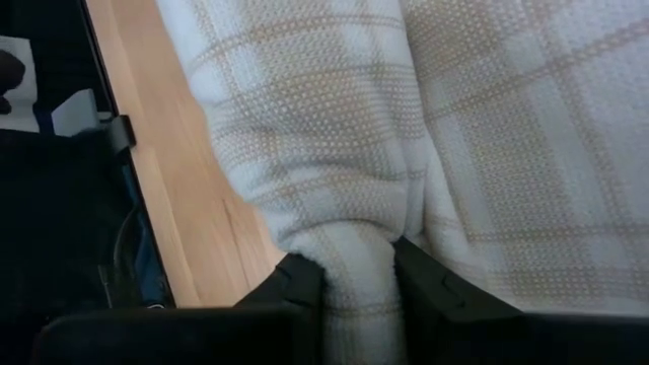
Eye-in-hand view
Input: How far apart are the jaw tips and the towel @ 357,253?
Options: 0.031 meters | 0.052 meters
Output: 0.031 meters
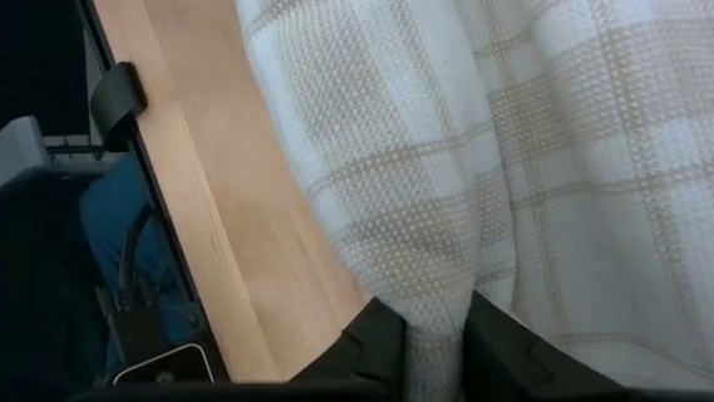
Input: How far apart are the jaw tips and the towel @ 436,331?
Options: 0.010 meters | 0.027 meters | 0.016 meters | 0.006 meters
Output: 0.027 meters
